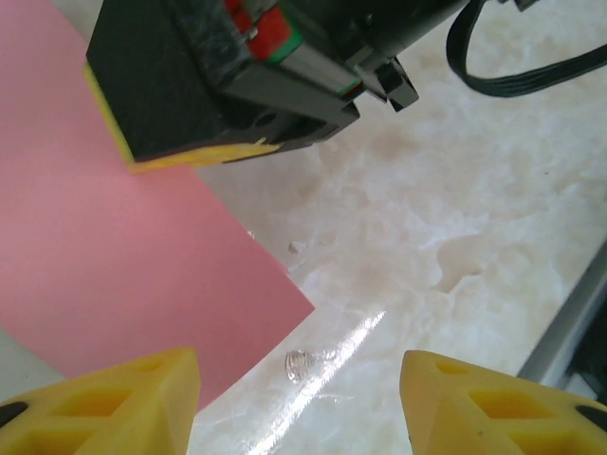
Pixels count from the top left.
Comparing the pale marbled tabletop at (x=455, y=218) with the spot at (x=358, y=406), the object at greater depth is the pale marbled tabletop at (x=455, y=218).
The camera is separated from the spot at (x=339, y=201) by 20.3 cm.
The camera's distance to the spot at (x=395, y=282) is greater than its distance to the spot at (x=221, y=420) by 3.8 cm.
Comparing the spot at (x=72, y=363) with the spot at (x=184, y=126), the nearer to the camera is the spot at (x=184, y=126).
